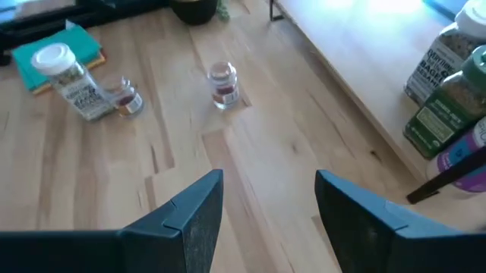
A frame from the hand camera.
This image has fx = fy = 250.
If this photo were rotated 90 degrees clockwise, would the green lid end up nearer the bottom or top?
Bottom
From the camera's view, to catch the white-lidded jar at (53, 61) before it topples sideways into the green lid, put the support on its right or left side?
Right
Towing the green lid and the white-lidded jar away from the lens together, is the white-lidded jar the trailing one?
No
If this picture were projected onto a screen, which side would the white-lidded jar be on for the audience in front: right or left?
Left
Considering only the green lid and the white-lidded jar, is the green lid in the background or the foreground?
The foreground
